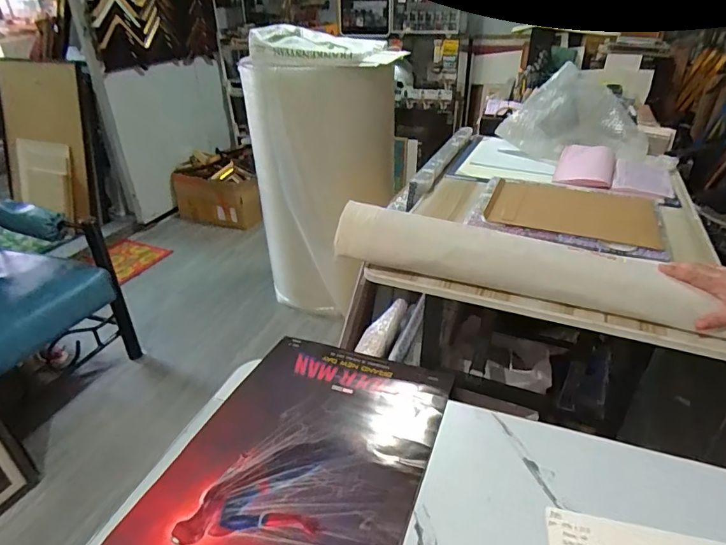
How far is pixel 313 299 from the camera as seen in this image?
198.1cm

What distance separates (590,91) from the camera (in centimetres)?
140.8

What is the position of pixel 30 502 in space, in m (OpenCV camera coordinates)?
(-0.890, 0.615, 1.248)

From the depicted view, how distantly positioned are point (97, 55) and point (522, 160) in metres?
2.23

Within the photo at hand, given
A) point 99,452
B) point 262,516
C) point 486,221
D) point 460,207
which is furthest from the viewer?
point 99,452

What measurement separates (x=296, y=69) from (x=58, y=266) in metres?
1.01

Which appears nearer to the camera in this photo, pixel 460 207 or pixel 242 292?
pixel 460 207

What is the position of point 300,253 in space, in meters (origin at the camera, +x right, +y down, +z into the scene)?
(-0.256, -0.080, 1.919)

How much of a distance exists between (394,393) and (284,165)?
1145mm

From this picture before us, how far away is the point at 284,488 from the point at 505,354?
0.65m

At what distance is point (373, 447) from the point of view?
23.98 inches

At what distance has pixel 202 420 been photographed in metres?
0.66

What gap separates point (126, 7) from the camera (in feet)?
7.69

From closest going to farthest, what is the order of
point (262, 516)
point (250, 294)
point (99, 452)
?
1. point (262, 516)
2. point (99, 452)
3. point (250, 294)

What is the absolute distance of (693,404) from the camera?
4.871ft

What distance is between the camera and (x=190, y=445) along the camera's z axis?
0.62 metres

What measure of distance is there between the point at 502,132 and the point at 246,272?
130.7cm

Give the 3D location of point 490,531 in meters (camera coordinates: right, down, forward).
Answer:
(0.142, 0.288, 0.518)

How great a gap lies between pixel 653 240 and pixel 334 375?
645 mm

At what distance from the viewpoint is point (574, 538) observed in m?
0.51

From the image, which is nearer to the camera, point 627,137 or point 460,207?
point 460,207

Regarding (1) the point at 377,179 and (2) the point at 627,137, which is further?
(1) the point at 377,179

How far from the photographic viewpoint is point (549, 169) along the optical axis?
50.29 inches
